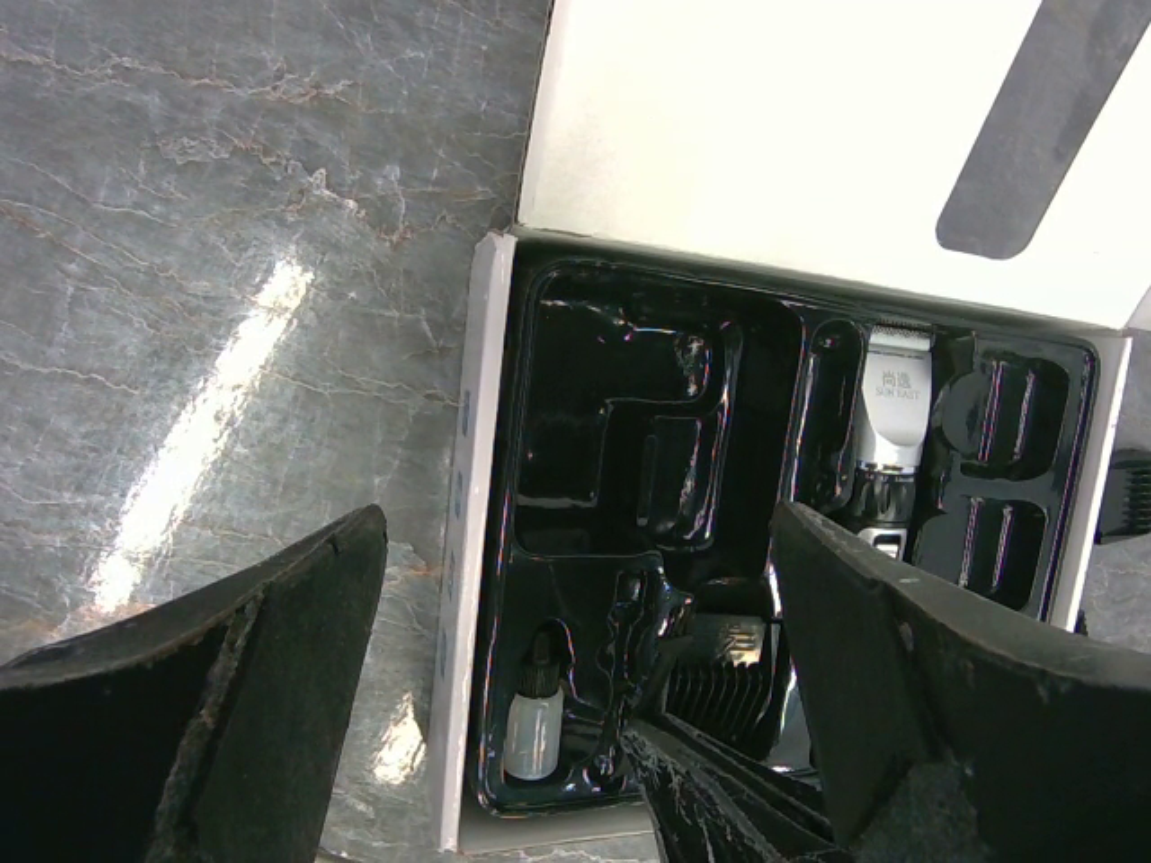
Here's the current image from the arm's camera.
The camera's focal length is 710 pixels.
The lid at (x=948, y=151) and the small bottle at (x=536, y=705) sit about 23.2 centimeters from each other.
